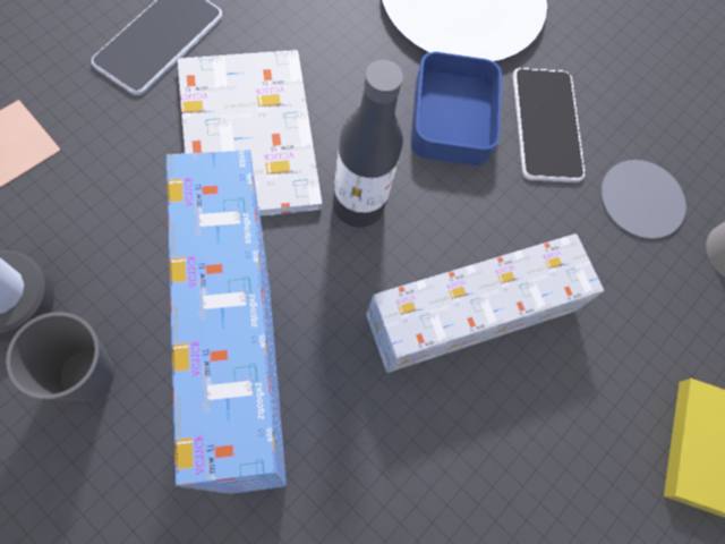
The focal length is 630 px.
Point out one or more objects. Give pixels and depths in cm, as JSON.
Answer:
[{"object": "bottle", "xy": [369, 149], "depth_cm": 56.4}, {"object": "phone", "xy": [547, 126], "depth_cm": 77.0}, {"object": "box", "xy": [482, 302], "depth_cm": 61.4}, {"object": "coaster", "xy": [642, 200], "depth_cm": 75.1}]

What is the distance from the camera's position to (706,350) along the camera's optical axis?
2.284 feet

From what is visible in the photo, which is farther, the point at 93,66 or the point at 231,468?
the point at 93,66

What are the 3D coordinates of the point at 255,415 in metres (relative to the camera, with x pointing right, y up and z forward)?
(-0.060, -0.080, 0.348)

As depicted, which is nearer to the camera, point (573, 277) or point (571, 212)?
point (573, 277)

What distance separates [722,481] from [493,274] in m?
0.307

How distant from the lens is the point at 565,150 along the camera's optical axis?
0.761m

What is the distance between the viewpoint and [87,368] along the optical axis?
62.2cm

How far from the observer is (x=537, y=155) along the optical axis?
29.68 inches

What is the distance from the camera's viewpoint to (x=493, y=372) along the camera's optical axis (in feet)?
2.181

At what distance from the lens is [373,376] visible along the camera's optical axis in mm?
651

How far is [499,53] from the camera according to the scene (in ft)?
2.603

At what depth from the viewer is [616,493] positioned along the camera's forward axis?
63.3 centimetres

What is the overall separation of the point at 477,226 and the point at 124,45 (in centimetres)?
47.4

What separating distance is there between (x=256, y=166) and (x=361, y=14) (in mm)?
269

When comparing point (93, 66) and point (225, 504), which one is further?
point (93, 66)

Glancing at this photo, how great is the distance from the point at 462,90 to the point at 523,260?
0.867 feet

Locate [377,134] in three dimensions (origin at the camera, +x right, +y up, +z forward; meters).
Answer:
(0.013, 0.121, 0.551)
